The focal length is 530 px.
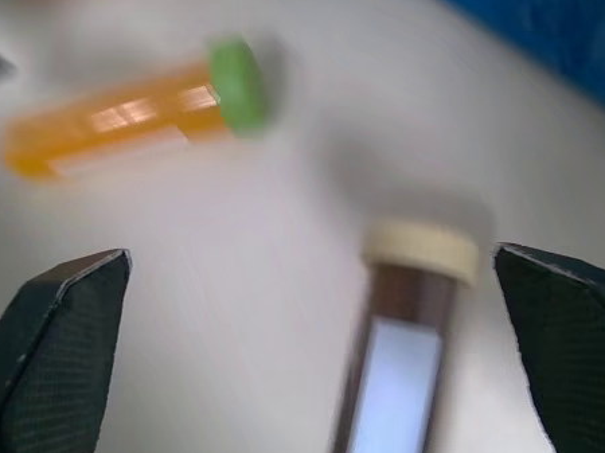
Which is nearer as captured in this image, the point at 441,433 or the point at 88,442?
the point at 88,442

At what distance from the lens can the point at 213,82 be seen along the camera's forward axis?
0.614ft

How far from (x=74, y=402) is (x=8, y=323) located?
15 mm

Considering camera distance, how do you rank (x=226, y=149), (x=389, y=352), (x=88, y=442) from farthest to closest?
1. (x=226, y=149)
2. (x=389, y=352)
3. (x=88, y=442)

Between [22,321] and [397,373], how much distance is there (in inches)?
4.12

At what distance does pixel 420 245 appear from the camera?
0.154m

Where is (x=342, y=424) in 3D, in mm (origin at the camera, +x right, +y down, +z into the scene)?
(11, 54, 148)

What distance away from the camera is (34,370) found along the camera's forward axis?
0.060 metres

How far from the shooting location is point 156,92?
0.189 metres

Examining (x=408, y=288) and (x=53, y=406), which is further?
(x=408, y=288)

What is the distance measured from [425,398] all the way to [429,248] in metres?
0.041

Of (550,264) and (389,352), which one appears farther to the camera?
(389,352)

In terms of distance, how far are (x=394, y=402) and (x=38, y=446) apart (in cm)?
10.2

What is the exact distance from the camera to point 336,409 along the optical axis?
6.58 inches

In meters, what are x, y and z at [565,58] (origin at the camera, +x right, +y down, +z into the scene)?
(0.086, -0.055, 0.180)

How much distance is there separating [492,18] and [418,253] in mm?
97

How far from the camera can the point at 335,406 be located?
16.7cm

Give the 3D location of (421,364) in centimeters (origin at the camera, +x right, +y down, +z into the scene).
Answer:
(3.2, 3.7, 14.5)

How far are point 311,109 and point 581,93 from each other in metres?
0.091

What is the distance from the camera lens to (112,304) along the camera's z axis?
8.9 cm

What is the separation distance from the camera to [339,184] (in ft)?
0.624

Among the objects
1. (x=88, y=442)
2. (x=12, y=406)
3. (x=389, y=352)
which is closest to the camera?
(x=12, y=406)

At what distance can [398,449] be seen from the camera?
0.140 m
